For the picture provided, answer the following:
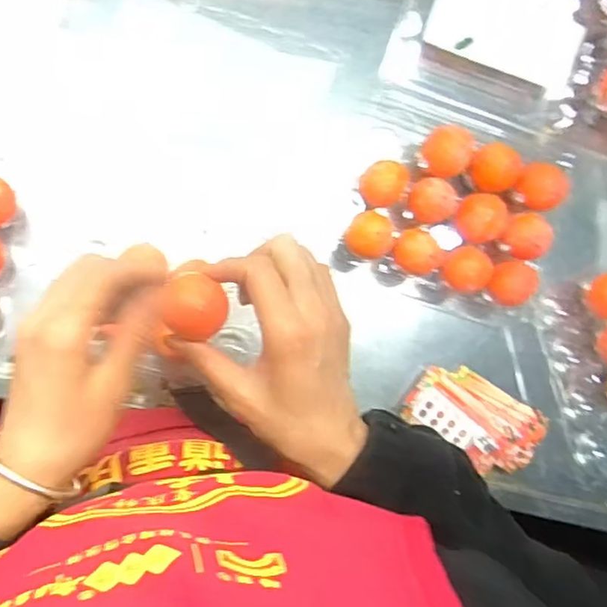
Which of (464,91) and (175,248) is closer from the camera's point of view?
(175,248)

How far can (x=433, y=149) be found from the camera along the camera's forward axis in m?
0.56

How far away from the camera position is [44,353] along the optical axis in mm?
304

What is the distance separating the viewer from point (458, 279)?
0.56m

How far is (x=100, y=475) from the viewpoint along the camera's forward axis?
370 millimetres

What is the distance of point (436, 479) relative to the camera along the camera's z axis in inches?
13.88

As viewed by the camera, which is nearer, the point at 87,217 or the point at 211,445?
the point at 211,445

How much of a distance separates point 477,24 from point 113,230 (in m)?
0.38

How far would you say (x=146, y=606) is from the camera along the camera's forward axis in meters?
0.20

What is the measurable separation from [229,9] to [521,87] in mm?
276

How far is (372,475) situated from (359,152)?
322 mm

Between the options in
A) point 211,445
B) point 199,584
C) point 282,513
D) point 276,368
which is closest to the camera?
point 199,584

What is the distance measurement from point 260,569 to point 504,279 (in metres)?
0.41

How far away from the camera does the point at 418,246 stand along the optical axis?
53.7cm

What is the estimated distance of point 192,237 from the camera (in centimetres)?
55.3

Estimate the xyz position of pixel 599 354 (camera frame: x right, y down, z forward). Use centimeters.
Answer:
(27.2, 5.2, 60.4)

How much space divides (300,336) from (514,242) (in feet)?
0.96

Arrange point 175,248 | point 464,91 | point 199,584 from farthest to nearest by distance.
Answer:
point 464,91, point 175,248, point 199,584

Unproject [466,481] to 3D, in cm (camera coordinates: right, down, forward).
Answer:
(9.4, 10.8, 36.6)

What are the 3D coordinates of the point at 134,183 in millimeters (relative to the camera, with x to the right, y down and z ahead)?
(-164, -112, 565)

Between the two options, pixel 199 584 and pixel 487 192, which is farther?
pixel 487 192

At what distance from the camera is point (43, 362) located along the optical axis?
0.30 meters
